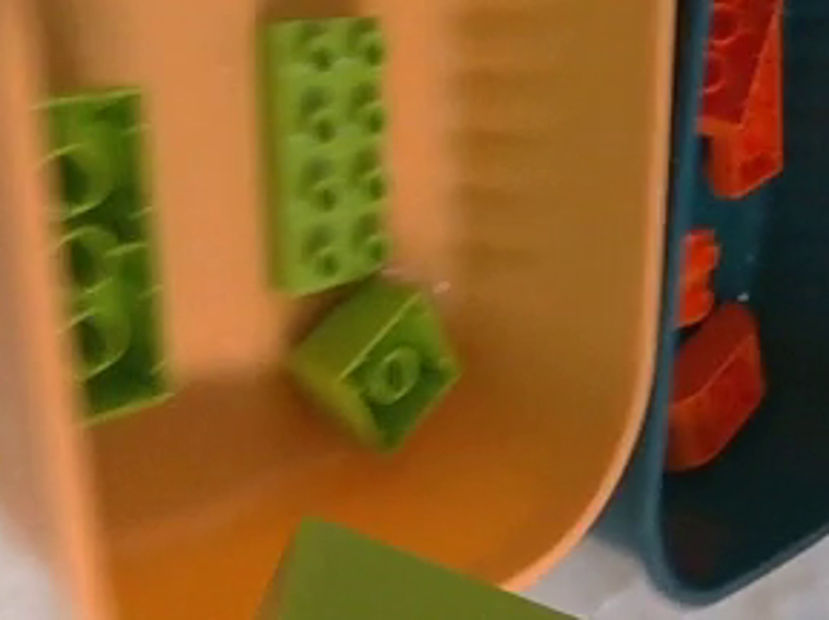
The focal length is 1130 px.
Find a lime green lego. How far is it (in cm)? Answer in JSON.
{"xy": [101, 142], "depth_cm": 21.5}
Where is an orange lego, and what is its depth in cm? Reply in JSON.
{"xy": [718, 380], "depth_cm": 40.3}
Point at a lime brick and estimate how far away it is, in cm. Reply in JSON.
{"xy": [322, 64], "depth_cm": 26.2}
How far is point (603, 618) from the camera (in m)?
0.429
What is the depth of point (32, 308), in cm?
16.5
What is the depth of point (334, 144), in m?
0.267
